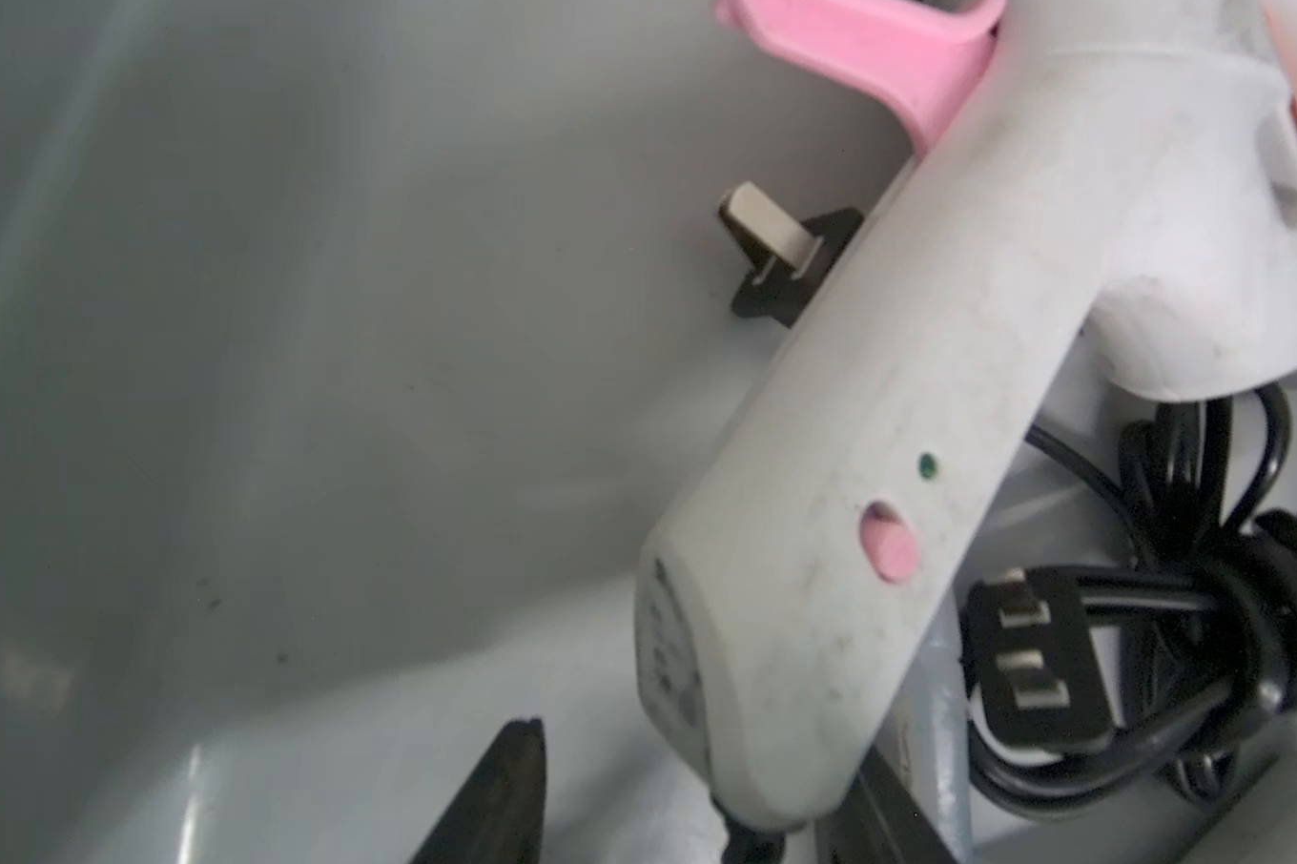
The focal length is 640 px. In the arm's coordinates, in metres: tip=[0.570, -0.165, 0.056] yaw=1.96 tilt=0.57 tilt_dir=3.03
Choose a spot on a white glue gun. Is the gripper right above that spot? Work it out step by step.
White glue gun: at (951, 368)
Spot straight below the gripper: (676, 745)
Offset right in the image ≈ 0.030 m
Offset up in the image ≈ 0.052 m
Image right, in the arm's axes = (cos(yaw), sin(yaw)) = (cos(1.96), sin(1.96)) = (-0.379, 0.925)
Image up, in the arm's axes = (-sin(yaw), cos(yaw)) = (-0.925, -0.379)
Move = offset right × image right + offset up × image up = 0.030 × (-0.379, 0.925) + 0.052 × (-0.925, -0.379) = (-0.059, 0.008) m
Target = tip + move = (0.570, -0.165) + (-0.059, 0.008) = (0.511, -0.157) m
Length of the move = √((-0.059)² + 0.008²) = 0.060 m
Lined up (within 0.02 m)? 0.060 ≥ 0.02, so no
